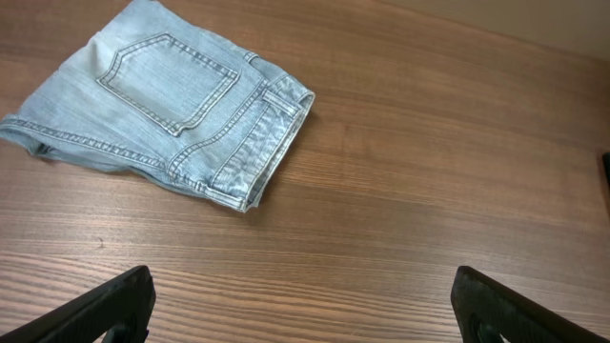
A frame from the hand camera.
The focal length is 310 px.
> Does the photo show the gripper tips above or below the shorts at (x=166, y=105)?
below
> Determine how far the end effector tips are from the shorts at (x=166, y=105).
about 33.3 cm
